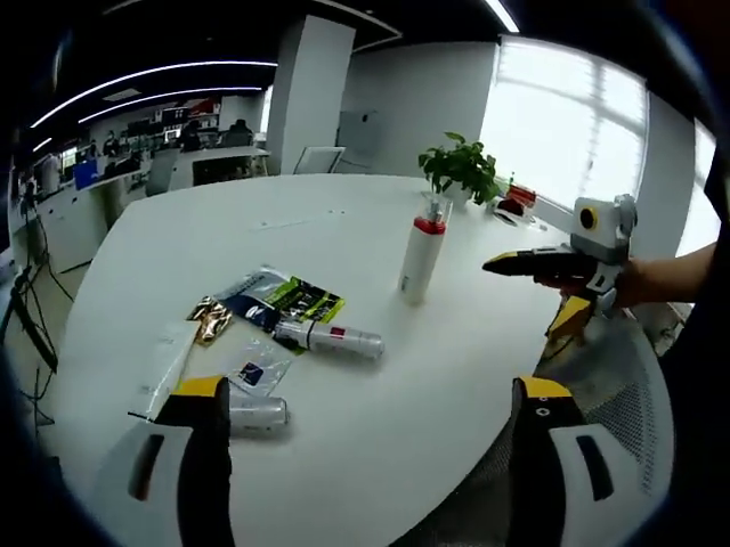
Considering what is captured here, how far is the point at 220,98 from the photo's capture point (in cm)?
381.9

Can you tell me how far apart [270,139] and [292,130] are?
0.40 meters

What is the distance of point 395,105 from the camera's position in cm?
264.0

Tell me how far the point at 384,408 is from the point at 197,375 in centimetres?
20.7

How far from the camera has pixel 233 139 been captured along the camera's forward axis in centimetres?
284.9

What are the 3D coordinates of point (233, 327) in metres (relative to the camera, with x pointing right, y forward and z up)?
(-0.175, 0.267, -0.071)

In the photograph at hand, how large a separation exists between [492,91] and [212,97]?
231.57 inches

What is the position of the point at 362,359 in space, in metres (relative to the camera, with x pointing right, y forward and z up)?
(-0.010, 0.270, -0.102)

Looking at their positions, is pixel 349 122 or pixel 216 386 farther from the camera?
pixel 349 122

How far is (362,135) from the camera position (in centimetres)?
316.6

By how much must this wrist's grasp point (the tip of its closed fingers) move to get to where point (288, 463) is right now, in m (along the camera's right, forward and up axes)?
(-0.069, 0.026, -0.114)

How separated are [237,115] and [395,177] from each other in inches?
220.20

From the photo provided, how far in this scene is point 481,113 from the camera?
6.442 ft

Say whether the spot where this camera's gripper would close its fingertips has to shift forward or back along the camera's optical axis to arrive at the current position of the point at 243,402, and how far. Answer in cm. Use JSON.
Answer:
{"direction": "forward", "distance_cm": 4.1}

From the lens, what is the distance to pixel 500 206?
1403mm

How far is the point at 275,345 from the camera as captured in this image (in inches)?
10.23

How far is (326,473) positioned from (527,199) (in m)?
1.79

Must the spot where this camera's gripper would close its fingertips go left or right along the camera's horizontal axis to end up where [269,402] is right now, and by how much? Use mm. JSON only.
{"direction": "left", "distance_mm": 84}

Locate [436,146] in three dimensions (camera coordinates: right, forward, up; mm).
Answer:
(769, 2476, 1475)

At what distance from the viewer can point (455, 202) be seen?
1.03m

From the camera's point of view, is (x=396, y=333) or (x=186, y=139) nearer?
(x=396, y=333)

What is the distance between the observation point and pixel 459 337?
1.063 feet

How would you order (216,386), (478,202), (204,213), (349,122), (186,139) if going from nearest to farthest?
(216,386) → (204,213) → (478,202) → (186,139) → (349,122)

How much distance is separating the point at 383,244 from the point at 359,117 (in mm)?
3416

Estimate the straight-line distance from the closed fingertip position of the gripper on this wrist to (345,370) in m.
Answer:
0.14

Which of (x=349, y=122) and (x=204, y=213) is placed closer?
(x=204, y=213)

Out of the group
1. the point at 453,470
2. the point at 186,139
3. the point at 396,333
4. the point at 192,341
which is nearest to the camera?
the point at 453,470
